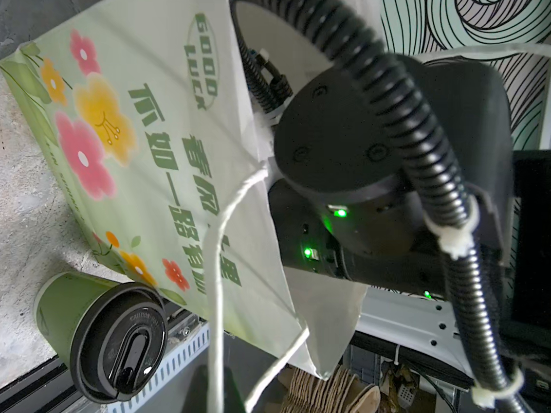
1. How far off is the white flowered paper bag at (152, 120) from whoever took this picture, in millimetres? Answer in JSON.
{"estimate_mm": 145}
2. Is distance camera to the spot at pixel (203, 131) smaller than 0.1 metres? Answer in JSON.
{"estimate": false}
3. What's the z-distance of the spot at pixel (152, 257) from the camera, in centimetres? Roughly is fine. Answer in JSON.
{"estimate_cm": 23}
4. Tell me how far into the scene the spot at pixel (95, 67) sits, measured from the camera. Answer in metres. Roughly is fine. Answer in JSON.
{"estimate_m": 0.15}
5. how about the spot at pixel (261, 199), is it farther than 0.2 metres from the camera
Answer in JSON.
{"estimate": false}
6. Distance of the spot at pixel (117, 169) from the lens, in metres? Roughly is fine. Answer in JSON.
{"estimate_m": 0.19}
